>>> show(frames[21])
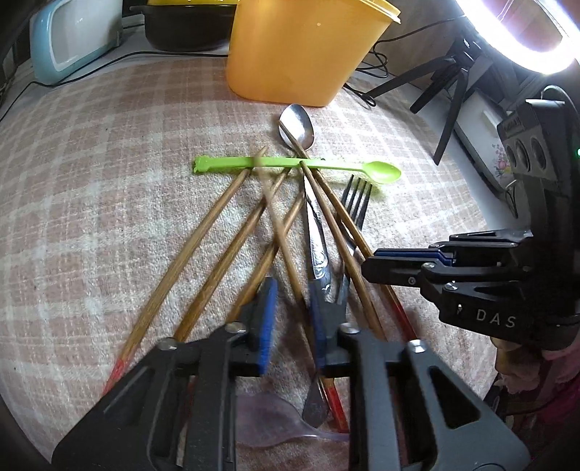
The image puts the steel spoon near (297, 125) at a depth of 7.2 inches.
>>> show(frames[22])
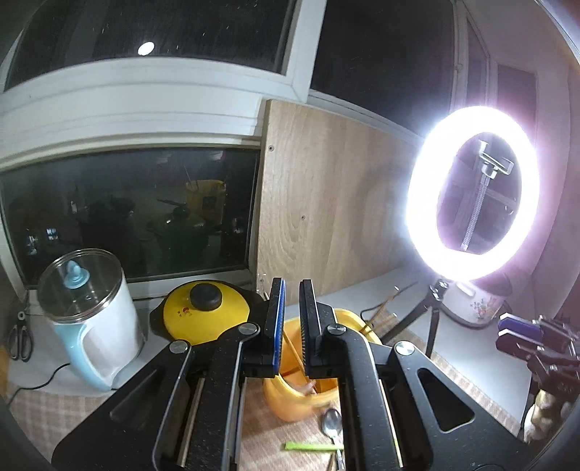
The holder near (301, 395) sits 6.8 inches from the camera.
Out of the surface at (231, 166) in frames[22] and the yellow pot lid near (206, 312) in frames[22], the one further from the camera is the surface at (231, 166) in frames[22].
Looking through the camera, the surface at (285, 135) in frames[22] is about 13.7 inches away.
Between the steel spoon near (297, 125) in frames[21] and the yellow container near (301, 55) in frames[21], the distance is 2.6 inches.
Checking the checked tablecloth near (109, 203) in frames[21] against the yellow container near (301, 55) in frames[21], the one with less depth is the checked tablecloth.
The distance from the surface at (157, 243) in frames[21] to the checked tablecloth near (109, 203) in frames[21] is 1.9 inches.
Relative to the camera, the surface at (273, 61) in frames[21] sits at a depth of 5.9 inches.
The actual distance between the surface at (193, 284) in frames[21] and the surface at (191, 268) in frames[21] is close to 0.4 inches.
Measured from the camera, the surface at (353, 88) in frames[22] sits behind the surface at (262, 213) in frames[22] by 3.2 inches.
